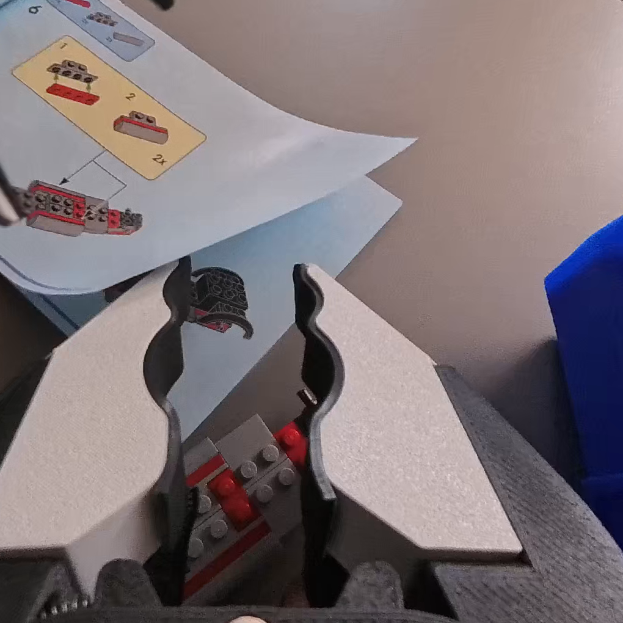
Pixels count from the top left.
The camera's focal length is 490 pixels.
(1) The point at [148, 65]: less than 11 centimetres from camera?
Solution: No
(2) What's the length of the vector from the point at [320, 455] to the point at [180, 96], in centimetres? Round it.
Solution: It's about 18 centimetres.
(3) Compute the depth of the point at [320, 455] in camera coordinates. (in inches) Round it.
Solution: The depth is 3 inches.
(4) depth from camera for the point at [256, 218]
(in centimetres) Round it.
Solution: The camera is 18 centimetres from the point at [256, 218].
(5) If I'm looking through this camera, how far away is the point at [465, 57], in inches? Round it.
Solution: Close to 10 inches.
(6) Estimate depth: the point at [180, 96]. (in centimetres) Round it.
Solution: Somewhere near 21 centimetres.
